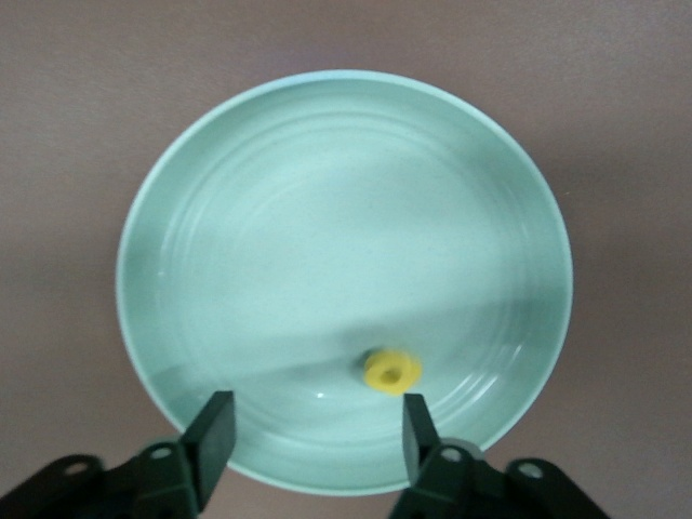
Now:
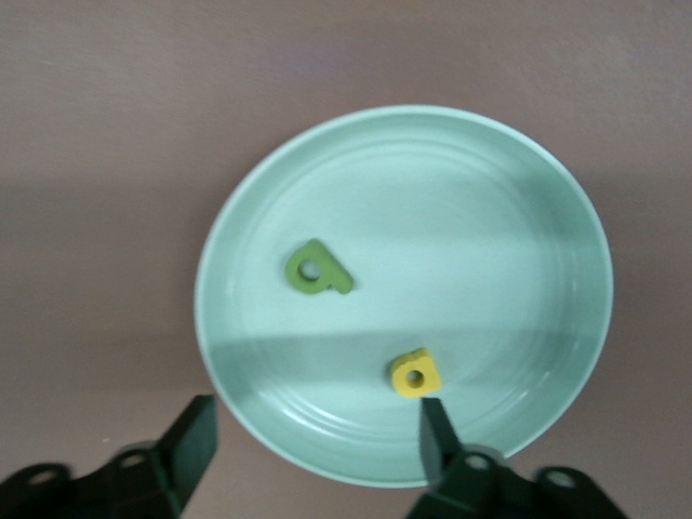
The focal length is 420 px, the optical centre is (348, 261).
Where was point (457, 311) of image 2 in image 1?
[420, 298]
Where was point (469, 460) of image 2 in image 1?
on the gripper
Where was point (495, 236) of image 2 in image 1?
[447, 211]
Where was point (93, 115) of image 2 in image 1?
out of view
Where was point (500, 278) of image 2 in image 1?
[460, 256]
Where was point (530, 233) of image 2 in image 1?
[483, 203]
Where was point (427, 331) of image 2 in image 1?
[391, 323]
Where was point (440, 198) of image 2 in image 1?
[381, 178]
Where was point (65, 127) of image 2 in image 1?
out of view
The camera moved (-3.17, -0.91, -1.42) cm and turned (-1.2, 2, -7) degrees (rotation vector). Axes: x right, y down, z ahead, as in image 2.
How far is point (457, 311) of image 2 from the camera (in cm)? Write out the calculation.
Match in image 1: (420, 298)
Lens distortion: small
With the camera's turn undone = (420, 298) rotated by (1.2, -2, 7) degrees = (400, 297)
Disparity in x = 400 - 457 = -57 px
Pixels from centre = 400 - 348 = 52 px
Depth = (focal length · move right - pixels from centre · move ahead) / disparity = (420 · (-3.17) - 52 · (-1.42)) / (-57) = (-1331.4 - (-73.84)) / (-57) = -1257.56 / (-57) = 22.1 cm
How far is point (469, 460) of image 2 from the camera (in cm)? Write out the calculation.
Match in image 1: it moves with the camera, so can't triangulate
Estimated depth ≈ 11.0 cm
